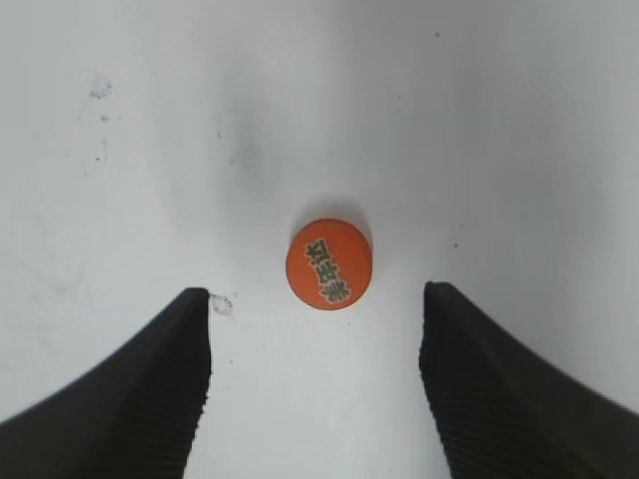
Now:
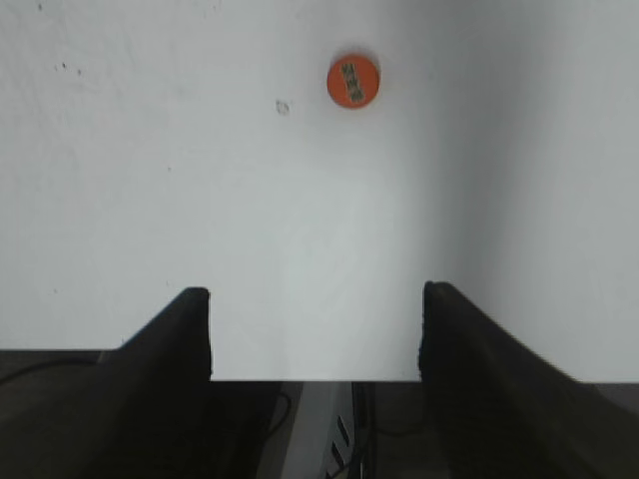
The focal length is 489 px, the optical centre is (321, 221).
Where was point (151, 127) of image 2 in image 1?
[23, 345]
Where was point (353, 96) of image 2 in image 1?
[331, 292]
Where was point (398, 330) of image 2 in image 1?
out of view
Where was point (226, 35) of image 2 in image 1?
[120, 204]
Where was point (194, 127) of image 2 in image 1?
[88, 341]
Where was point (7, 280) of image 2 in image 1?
out of view
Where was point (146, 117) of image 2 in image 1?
[14, 331]
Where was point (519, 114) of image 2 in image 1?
[612, 293]
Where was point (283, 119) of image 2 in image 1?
[225, 320]
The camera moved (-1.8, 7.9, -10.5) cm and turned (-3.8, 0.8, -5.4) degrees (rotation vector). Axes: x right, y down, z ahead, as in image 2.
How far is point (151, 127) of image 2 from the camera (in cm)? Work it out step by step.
Same point in image 1: (23, 345)
Lens distortion: small
Without the rotation = (23, 345) rotated by (3.8, -0.8, 5.4) degrees = (9, 283)
Shift in y = 283 - 127 = 156 px
Pixels from centre = 283 - 221 = 62 px
Depth = (focal length · move down - pixels from centre · move ahead) / shift = (489 · 7.9 - 62 · (-10.5)) / 156 = (3863.1 - (-651)) / 156 = 4514.1 / 156 = 28.9 cm
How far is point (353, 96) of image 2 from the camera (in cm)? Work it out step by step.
Same point in image 1: (331, 292)
Lens distortion: small
Without the rotation = (331, 292) rotated by (3.8, -0.8, 5.4) degrees = (319, 259)
Shift in y = 259 - 96 = 163 px
Pixels from centre = 259 - 221 = 38 px
Depth = (focal length · move down - pixels from centre · move ahead) / shift = (489 · 7.9 - 38 · (-10.5)) / 163 = (3863.1 - (-399)) / 163 = 4262.1 / 163 = 26.1 cm
